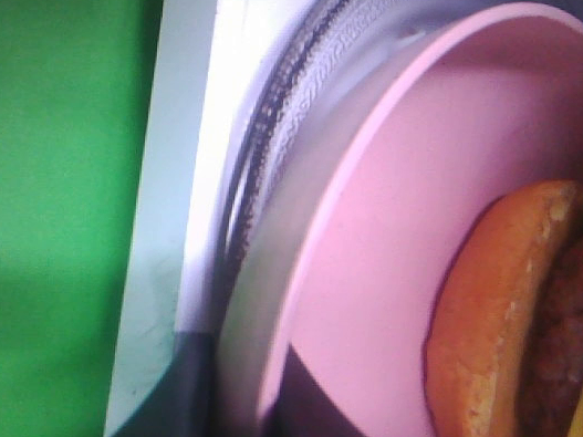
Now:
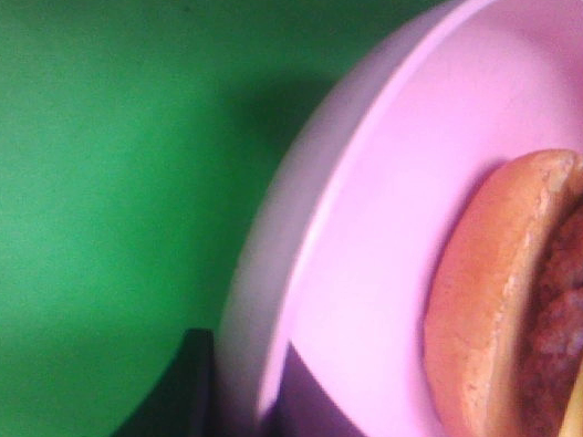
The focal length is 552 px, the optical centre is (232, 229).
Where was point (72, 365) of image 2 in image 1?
out of view
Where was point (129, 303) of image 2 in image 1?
out of view
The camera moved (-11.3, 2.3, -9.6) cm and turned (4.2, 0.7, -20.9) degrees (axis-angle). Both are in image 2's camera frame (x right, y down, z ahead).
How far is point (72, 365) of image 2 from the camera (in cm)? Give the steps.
Same point in image 1: out of view, so can't triangulate
Depth ≈ 17.7 cm
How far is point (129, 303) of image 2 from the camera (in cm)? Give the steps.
Same point in image 1: out of view, so can't triangulate
Depth ≈ 18.5 cm
